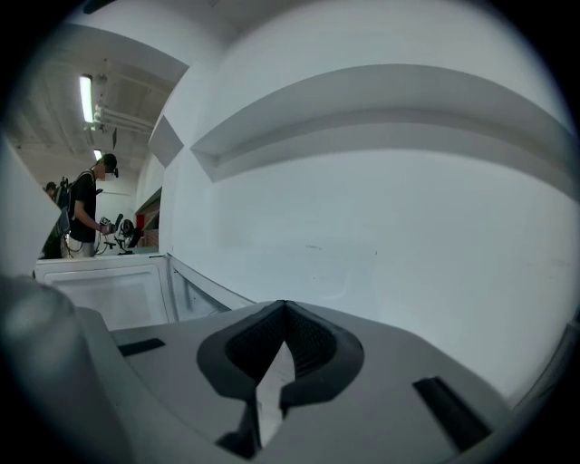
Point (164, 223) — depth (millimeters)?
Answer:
615mm.
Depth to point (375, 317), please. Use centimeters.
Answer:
30cm.
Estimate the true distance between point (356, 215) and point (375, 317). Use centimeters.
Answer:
29cm.
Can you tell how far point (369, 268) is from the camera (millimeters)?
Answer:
320mm.
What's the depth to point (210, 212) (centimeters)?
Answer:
67cm.
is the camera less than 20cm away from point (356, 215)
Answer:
Nope.
